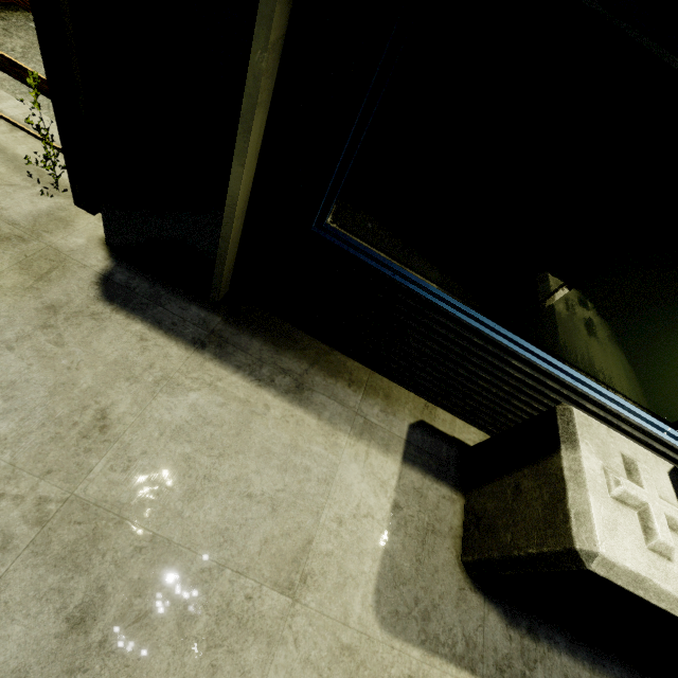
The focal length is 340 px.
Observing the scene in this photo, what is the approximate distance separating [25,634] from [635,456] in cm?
333

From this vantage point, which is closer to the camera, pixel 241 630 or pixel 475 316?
pixel 241 630

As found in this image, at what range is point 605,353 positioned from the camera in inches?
91.2

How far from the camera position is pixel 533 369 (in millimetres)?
2441

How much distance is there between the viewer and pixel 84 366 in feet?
6.92

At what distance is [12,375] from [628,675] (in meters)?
4.45

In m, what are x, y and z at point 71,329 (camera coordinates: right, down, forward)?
(-1.74, -0.06, 2.20)

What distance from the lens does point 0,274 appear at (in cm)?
222

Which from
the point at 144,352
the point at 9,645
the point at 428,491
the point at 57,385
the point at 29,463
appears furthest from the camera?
the point at 428,491

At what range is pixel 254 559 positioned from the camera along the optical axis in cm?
189

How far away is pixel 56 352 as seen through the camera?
6.86ft

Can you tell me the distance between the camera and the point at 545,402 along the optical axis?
2623mm

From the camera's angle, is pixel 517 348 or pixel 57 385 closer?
pixel 57 385

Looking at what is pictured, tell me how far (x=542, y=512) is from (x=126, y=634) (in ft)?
7.19

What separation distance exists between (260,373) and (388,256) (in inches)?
49.8

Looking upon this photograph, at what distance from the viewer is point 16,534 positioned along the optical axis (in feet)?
5.21

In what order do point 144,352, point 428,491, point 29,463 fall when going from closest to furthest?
1. point 29,463
2. point 144,352
3. point 428,491

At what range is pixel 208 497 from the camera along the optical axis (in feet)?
6.48

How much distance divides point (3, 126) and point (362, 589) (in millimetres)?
4598

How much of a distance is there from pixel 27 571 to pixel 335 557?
1.51m

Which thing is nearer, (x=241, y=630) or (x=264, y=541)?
(x=241, y=630)

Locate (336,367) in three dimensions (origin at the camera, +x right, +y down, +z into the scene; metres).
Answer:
(-0.02, 0.24, 2.88)

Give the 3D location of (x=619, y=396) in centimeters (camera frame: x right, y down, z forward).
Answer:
(206, 42, 249)
